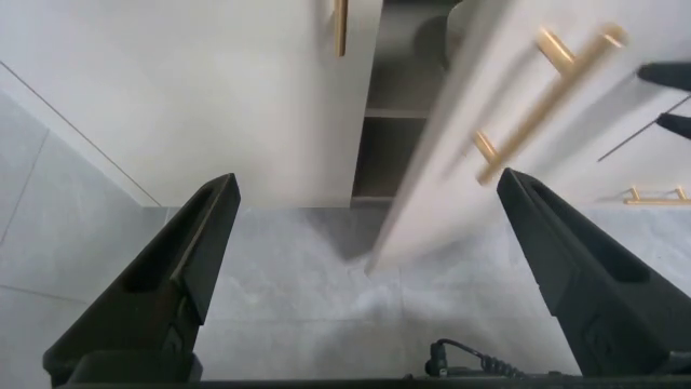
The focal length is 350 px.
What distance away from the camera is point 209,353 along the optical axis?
73.0cm

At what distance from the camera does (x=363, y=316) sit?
77.8 cm

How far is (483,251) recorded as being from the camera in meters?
0.85

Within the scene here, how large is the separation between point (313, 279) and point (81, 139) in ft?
1.68

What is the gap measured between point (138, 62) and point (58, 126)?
0.20 meters

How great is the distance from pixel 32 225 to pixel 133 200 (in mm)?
229

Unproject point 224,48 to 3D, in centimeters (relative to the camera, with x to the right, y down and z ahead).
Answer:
(-12.9, -16.2, 36.8)

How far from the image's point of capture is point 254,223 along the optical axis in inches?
33.25

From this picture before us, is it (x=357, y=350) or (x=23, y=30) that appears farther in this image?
(x=357, y=350)

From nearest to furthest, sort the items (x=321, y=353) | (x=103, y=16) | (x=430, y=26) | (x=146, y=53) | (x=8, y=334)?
(x=103, y=16) < (x=146, y=53) < (x=8, y=334) < (x=430, y=26) < (x=321, y=353)

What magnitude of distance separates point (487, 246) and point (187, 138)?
707 millimetres

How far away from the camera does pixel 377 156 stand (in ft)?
2.49

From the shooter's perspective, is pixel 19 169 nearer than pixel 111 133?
Yes

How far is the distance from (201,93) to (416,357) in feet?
2.16

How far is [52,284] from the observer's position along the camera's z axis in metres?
0.49

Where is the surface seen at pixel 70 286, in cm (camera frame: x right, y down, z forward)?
(-42.3, 13.3, 52.9)

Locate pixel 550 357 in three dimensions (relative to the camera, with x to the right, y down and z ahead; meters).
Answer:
(0.453, 0.347, 0.763)

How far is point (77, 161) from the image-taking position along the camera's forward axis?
0.54 m

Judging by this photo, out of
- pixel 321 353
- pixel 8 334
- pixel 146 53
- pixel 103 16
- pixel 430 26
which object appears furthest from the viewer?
pixel 321 353

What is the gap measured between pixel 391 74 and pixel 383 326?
531 mm

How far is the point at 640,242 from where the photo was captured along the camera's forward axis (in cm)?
90.4

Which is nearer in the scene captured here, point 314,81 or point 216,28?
point 216,28

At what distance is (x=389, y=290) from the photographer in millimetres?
803
